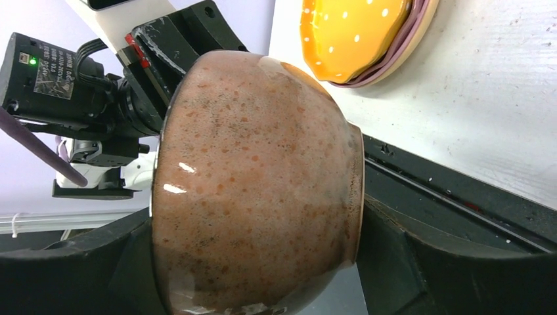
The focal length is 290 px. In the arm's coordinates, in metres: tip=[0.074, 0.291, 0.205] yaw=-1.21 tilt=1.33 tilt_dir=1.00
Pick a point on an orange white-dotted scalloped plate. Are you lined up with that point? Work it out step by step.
Orange white-dotted scalloped plate: pixel (349, 27)
Spot straight below the gripper: (503, 181)
Error right in the image ≈ -0.136 m
Error up in the image ≈ 0.178 m
Image right, in the arm's axes = (cos(yaw), sin(yaw)) = (cos(-1.21), sin(-1.21)) = (0.353, -0.936)
Image up, in the arm's axes = (-sin(yaw), cos(yaw)) = (0.936, 0.353)
Move = error right · image right + error up · image up = -0.136 · (0.353, -0.936) + 0.178 · (0.936, 0.353) = (0.119, 0.190) m
Goal = tip + move = (0.074, 0.291) + (0.119, 0.190) = (0.193, 0.481) m
Distance to move = √(0.119² + 0.190²) = 0.224 m
Lined up (within 0.02 m)? 0.224 ≥ 0.02, so no
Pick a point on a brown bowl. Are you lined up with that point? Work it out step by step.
Brown bowl: pixel (258, 199)
Spot straight below the gripper: (503, 181)
Error right in the image ≈ 0.058 m, after correcting for the viewing angle (in raw pixels, the point is left of the landing spot)
Error up in the image ≈ 0.004 m
Image right, in the arm's axes = (cos(yaw), sin(yaw)) = (cos(-1.21), sin(-1.21)) = (0.353, -0.936)
Image up, in the arm's axes = (-sin(yaw), cos(yaw)) = (0.936, 0.353)
Move = error right · image right + error up · image up = 0.058 · (0.353, -0.936) + 0.004 · (0.936, 0.353) = (0.024, -0.053) m
Goal = tip + move = (0.074, 0.291) + (0.024, -0.053) = (0.098, 0.238) m
Distance to move = √(0.024² + (-0.053)²) = 0.058 m
Lined up (within 0.02 m)? 0.058 ≥ 0.02, so no
